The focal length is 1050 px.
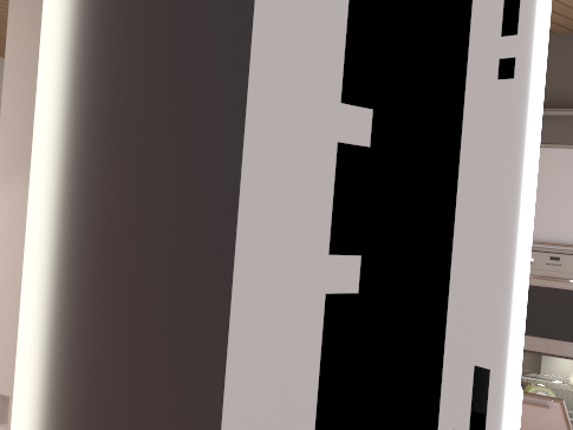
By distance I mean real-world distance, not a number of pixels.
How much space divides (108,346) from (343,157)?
71 cm

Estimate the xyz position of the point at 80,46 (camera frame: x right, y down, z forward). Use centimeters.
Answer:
(-50, -41, 253)

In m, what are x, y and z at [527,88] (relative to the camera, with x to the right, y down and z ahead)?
(0.73, -0.39, 3.25)

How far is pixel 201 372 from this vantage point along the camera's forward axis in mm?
2250

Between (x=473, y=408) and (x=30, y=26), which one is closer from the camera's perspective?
(x=473, y=408)

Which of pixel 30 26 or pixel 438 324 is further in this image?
pixel 30 26

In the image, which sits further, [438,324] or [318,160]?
[438,324]

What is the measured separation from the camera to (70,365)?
251 centimetres

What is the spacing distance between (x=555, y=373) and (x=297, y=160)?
490 centimetres

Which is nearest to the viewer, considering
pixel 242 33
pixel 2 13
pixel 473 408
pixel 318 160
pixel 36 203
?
pixel 242 33

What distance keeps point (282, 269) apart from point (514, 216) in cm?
114

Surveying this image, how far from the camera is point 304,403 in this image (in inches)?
96.1

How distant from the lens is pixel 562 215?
6203 millimetres

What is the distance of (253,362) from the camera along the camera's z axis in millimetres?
2282

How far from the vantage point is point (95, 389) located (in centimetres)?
245

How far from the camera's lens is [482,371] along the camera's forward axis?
3.14m

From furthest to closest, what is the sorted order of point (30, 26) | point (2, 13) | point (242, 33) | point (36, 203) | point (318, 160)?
point (2, 13)
point (30, 26)
point (36, 203)
point (318, 160)
point (242, 33)

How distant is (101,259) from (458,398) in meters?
1.18

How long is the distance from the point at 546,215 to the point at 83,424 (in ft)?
14.2

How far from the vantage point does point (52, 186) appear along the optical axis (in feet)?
8.45

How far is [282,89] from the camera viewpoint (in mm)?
2298

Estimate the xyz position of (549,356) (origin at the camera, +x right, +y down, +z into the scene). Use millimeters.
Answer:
(1530, 823, 6231)

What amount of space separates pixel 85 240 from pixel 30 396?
44 centimetres
